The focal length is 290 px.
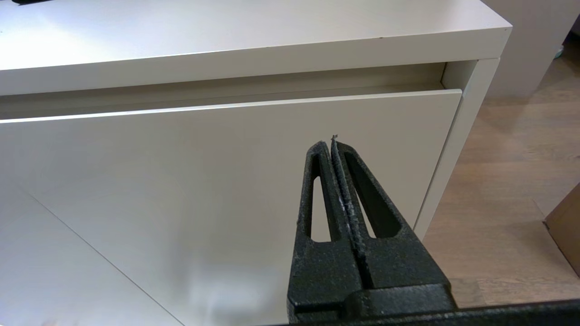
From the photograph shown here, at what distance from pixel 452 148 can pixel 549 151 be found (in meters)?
1.245

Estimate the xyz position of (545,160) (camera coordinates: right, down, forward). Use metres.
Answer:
(0.987, -0.021, 1.122)

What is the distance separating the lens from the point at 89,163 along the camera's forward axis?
26.1 centimetres

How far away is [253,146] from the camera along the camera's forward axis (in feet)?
0.821

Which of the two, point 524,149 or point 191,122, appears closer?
point 191,122

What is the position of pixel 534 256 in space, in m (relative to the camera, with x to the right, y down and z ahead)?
(0.741, 0.275, 0.881)

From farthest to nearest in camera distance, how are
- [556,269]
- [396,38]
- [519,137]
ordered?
[519,137] > [556,269] > [396,38]

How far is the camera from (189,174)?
0.271m

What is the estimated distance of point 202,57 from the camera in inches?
8.06

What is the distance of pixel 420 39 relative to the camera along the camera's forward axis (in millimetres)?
201

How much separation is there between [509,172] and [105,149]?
51.41 inches

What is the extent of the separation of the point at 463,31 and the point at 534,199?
1119mm

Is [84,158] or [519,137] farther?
[519,137]

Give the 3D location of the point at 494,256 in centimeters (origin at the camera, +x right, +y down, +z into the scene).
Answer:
(62.4, 27.8, 89.1)

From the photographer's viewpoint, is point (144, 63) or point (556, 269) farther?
point (556, 269)

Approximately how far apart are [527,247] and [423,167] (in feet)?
2.989

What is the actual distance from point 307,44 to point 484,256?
974 millimetres

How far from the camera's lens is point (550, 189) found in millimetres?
1040

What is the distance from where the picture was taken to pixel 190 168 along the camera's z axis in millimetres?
266

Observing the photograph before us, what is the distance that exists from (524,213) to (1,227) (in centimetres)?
129.7

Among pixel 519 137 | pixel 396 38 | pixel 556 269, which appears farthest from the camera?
pixel 519 137

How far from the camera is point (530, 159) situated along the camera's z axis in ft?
3.711

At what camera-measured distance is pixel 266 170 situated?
27.1 cm
